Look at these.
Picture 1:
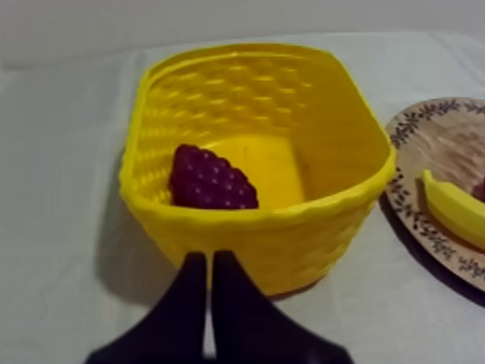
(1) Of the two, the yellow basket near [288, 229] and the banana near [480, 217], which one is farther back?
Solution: The banana, I'd say.
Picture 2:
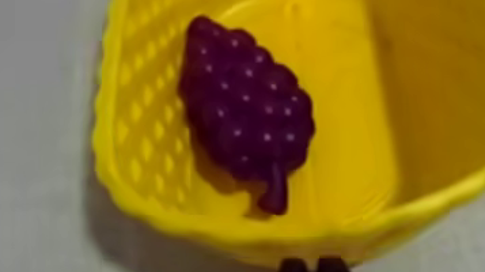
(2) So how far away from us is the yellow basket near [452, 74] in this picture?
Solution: Somewhere near 27.7 centimetres.
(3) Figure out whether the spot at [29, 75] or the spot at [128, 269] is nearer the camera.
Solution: The nearer one is the spot at [128, 269].
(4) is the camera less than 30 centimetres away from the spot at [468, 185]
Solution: yes
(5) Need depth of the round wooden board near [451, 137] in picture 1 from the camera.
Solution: It's 47.4 centimetres away.
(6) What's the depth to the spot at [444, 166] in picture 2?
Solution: Maybe 27.8 centimetres.
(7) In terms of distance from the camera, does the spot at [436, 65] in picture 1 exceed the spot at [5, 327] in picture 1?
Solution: yes
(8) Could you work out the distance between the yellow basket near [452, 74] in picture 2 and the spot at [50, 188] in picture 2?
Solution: About 26.1 centimetres, straight-line.
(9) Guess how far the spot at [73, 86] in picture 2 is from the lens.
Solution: 36.8 centimetres, roughly.
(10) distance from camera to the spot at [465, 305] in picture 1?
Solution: 31.1 centimetres.
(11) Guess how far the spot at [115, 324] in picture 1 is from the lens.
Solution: 30.6 centimetres or so.
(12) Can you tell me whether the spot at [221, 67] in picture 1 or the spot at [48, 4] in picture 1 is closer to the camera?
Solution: Going with the spot at [221, 67] in picture 1.
